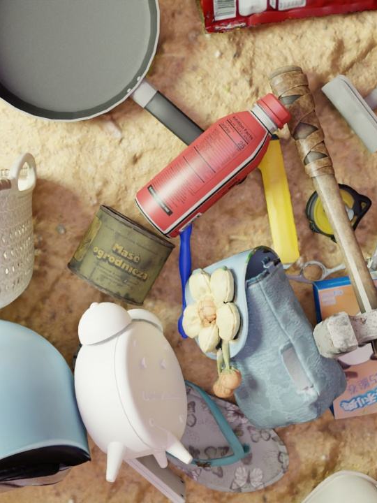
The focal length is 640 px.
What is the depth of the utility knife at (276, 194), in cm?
69.3
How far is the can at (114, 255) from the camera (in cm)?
67.0
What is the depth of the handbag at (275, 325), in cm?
65.4
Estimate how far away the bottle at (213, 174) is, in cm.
65.9
